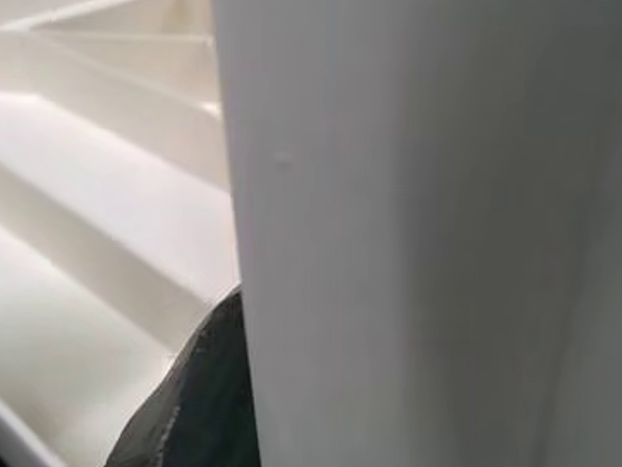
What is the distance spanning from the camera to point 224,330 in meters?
0.069

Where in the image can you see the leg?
(519,186)

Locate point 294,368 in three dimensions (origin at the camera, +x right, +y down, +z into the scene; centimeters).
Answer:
(-0.1, 1.1, 5.6)

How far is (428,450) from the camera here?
0.053 m

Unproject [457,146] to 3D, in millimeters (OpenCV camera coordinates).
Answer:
(11, -6, 51)

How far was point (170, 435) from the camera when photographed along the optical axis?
0.202 feet

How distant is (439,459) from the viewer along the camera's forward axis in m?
0.053

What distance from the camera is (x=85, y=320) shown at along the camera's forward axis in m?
0.210

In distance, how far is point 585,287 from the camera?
0.173ft

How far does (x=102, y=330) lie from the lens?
20.6cm

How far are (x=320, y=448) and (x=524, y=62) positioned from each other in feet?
0.111

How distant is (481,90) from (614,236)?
1.5 cm

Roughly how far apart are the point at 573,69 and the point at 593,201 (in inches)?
0.40

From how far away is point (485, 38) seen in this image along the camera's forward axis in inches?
1.87
